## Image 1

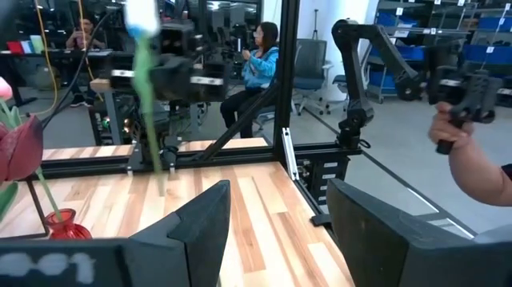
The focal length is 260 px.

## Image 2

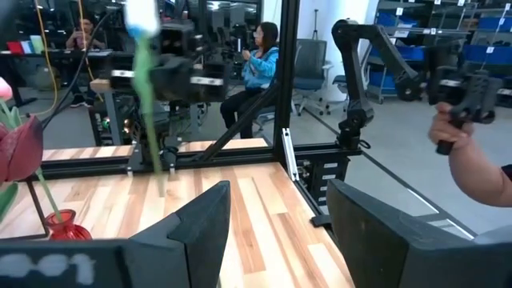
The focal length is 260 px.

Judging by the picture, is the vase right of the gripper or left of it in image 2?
Left.
